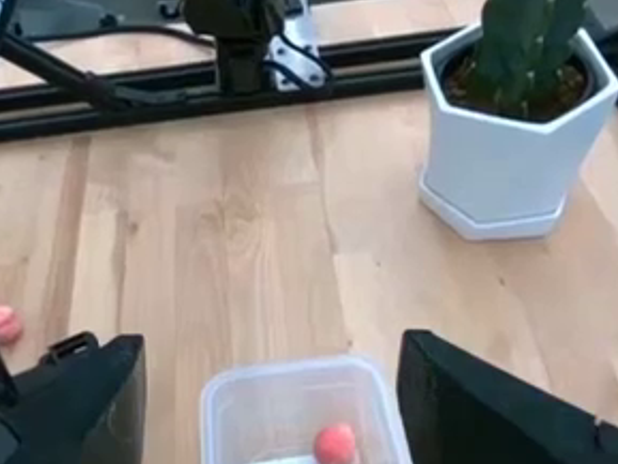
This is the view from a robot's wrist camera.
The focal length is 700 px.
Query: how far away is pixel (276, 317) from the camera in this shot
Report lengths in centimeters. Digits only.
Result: 57.9
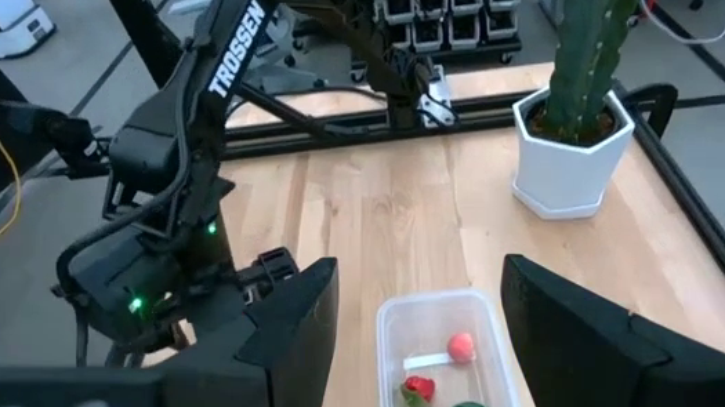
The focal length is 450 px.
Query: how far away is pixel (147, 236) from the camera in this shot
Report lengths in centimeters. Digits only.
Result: 34.5
